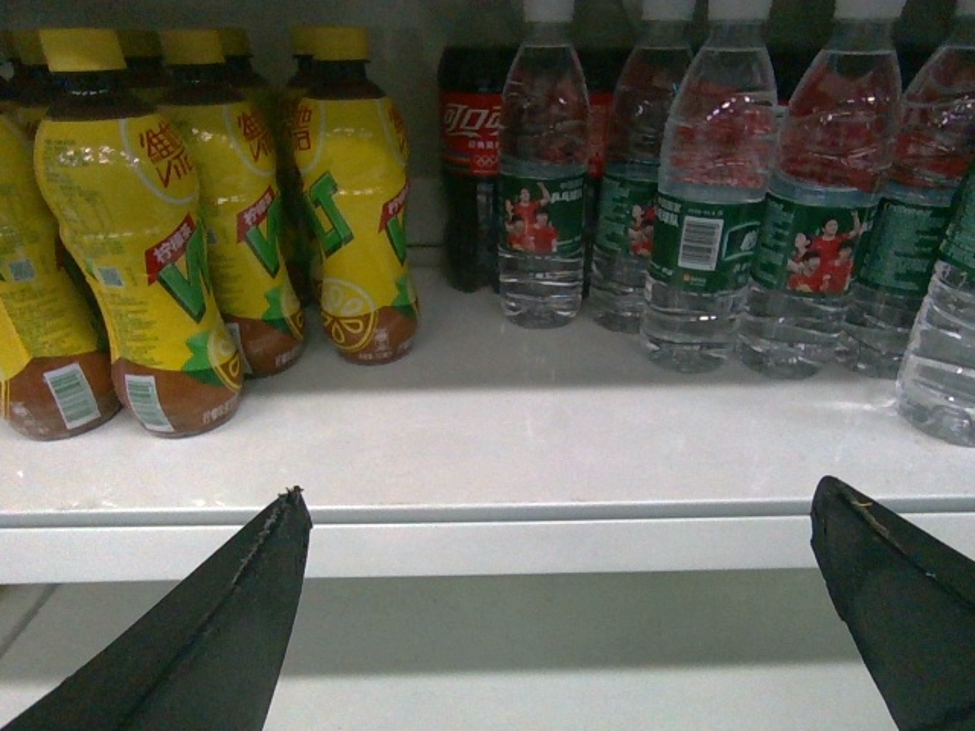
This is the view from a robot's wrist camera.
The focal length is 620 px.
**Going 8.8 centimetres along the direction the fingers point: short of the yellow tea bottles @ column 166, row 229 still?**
Yes.

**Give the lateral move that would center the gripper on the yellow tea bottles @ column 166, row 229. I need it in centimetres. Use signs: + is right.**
-16.7

